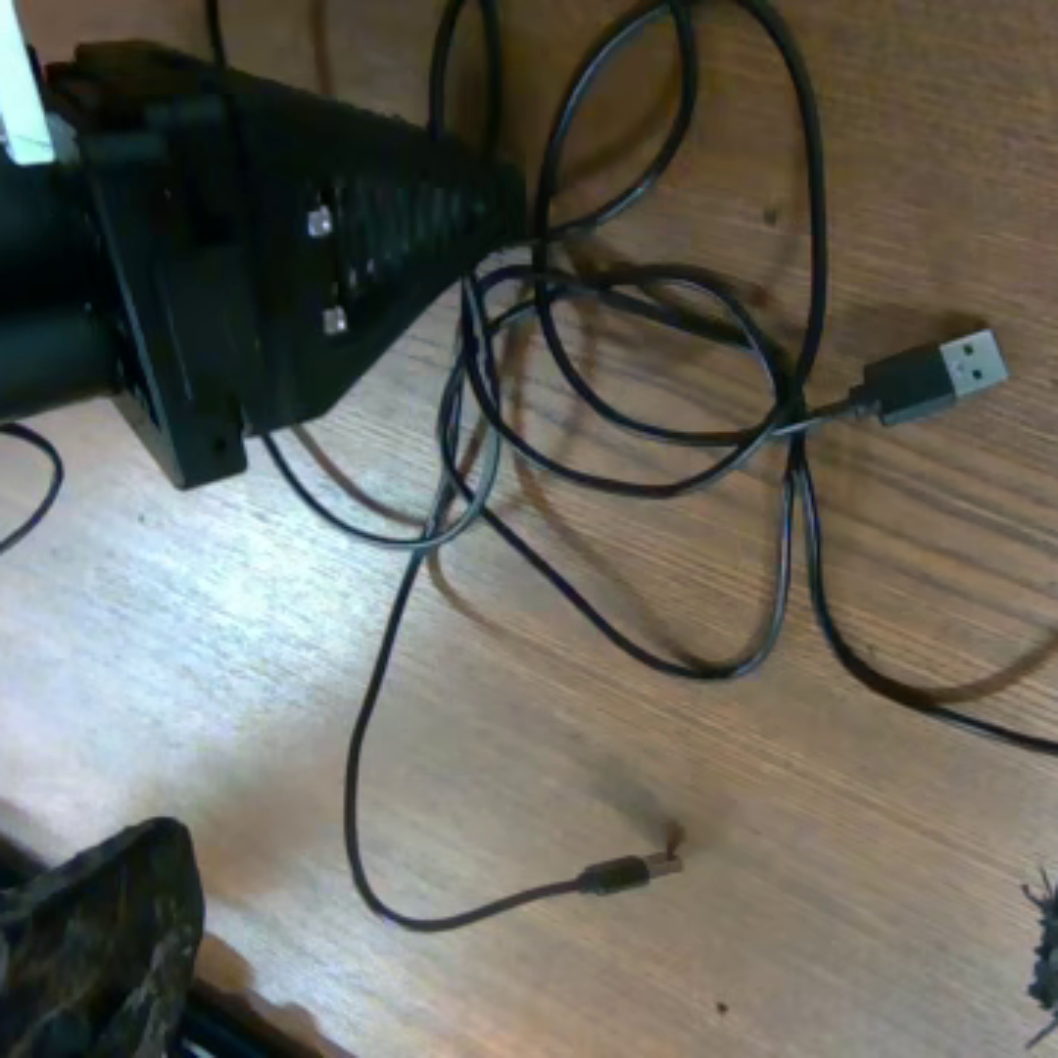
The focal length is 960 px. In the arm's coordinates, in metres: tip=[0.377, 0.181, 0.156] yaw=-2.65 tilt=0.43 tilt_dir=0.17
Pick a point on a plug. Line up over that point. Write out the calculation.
Plug: at (927, 377)
Where the gripper would land: (903, 492)
Offset right in the picture ~ 0.005 m
Offset up in the picture ~ 0.030 m
Picture right, in the arm's axes = (cos(yaw), sin(yaw)) = (cos(-2.65), sin(-2.65)) = (-0.882, -0.472)
Picture up, in the arm's axes = (-sin(yaw), cos(yaw)) = (0.472, -0.882)
Move = offset right * picture right + offset up * picture up = 0.005 * (-0.882, -0.472) + 0.030 * (0.472, -0.882) = (0.010, -0.029) m
Goal = tip + move = (0.377, 0.181) + (0.010, -0.029) = (0.387, 0.152) m
Distance to move = sqrt(0.010**2 + (-0.029)**2) = 0.031 m
Already lined up (within 0.02 m)? 0.031 >= 0.02, so no
